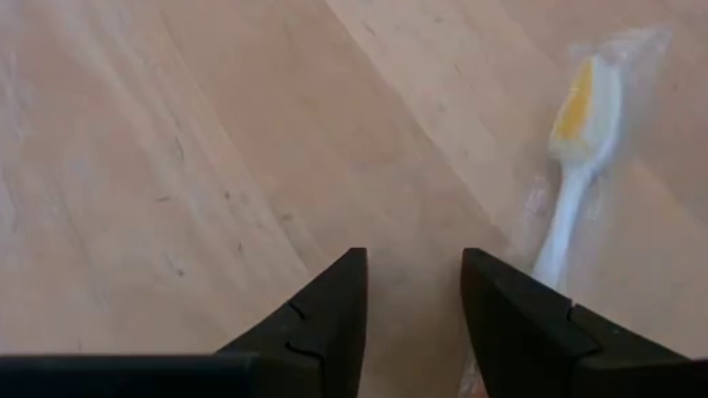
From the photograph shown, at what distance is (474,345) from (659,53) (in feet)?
0.349

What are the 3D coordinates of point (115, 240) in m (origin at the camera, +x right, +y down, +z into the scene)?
(-0.061, 0.010, 0.114)

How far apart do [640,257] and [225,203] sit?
10.8 cm

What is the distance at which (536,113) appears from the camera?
12.2 cm

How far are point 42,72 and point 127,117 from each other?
31 millimetres

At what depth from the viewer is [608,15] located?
13.2cm

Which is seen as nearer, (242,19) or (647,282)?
(647,282)

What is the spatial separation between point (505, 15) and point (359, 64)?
0.049 meters

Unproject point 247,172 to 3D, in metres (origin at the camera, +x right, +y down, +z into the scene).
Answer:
(-0.028, -0.007, 0.118)

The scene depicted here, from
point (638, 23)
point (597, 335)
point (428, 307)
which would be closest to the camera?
point (597, 335)

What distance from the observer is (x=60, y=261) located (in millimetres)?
112

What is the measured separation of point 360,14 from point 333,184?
56 millimetres

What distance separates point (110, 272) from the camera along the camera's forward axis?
0.364 ft

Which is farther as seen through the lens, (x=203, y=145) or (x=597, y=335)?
(x=203, y=145)

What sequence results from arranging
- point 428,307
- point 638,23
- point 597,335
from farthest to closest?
1. point 638,23
2. point 428,307
3. point 597,335

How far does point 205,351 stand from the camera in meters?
0.105

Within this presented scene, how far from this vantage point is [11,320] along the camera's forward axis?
0.355 feet

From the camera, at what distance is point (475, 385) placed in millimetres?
101

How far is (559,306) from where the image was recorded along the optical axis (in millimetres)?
72

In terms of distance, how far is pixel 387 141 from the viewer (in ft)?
0.394

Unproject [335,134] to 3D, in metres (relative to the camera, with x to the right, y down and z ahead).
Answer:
(-0.005, -0.018, 0.121)
